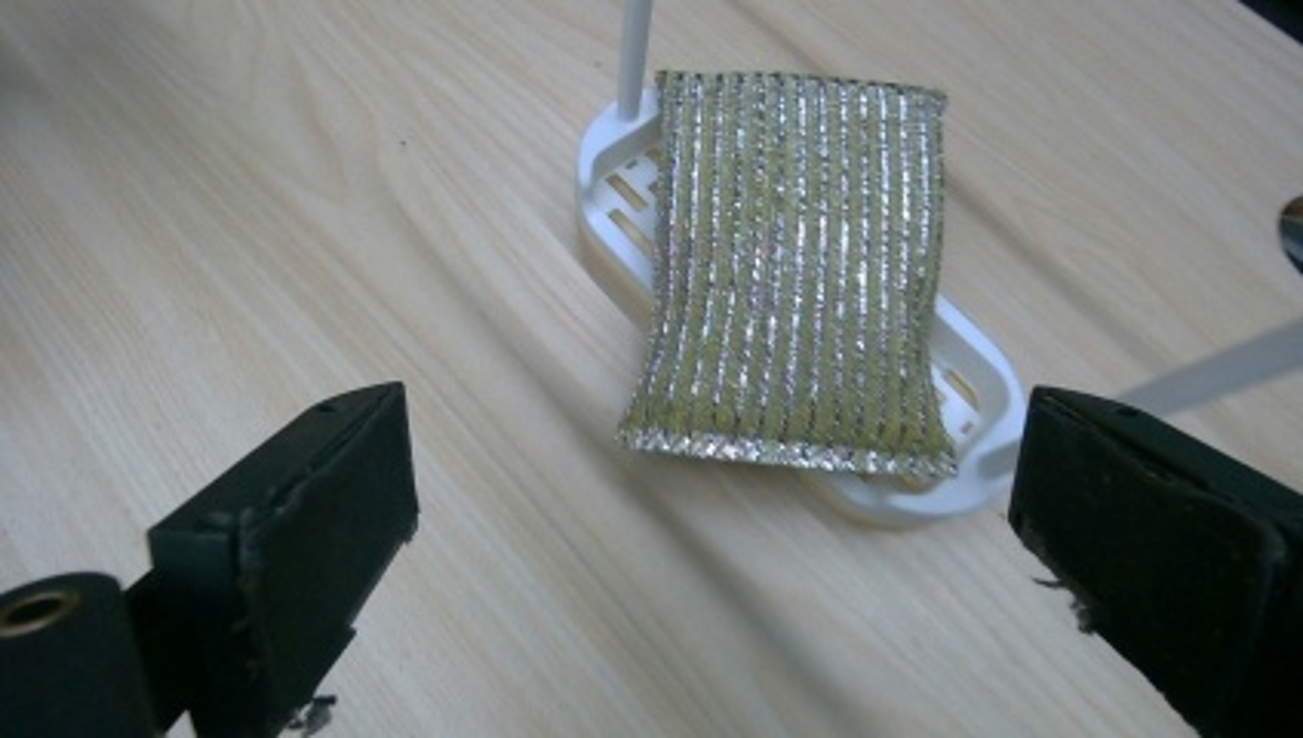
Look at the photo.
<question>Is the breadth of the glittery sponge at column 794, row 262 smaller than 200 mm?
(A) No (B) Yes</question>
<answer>B</answer>
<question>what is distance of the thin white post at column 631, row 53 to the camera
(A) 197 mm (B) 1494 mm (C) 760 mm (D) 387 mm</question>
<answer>A</answer>
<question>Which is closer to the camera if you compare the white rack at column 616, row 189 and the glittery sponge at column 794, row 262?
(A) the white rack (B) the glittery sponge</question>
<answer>B</answer>
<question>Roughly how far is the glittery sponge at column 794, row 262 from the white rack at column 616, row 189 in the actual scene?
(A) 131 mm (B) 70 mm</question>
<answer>B</answer>
